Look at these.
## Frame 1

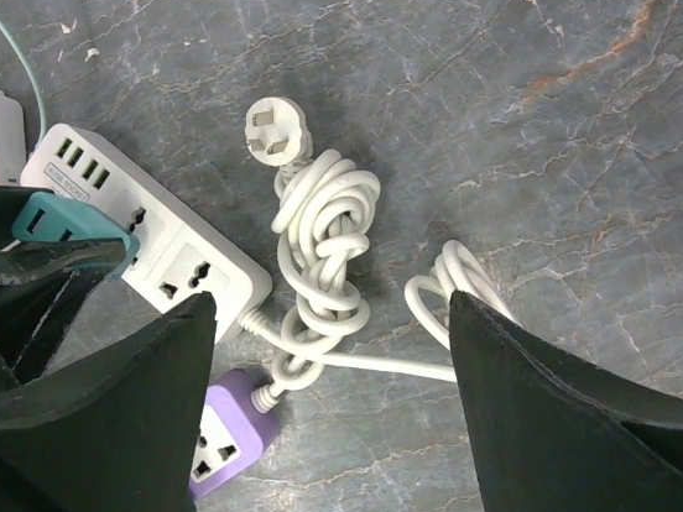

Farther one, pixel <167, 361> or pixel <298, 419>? pixel <298, 419>
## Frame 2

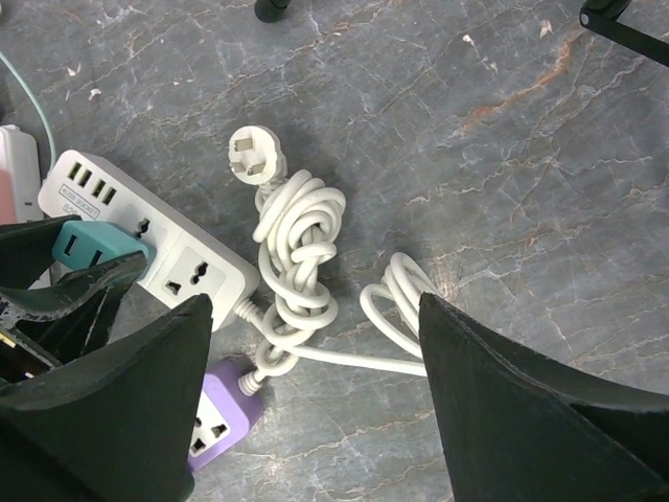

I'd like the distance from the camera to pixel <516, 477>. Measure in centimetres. 7.8
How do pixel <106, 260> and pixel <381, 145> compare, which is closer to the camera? pixel <106, 260>
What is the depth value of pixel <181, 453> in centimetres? 11.6
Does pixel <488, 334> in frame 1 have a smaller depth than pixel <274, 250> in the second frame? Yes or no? yes
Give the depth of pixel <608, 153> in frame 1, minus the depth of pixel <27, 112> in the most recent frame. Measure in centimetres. -4.6
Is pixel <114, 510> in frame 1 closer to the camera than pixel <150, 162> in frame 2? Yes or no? yes
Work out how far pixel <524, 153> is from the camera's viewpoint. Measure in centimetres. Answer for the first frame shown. 29.7
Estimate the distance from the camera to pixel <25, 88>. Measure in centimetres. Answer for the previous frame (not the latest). 34.4
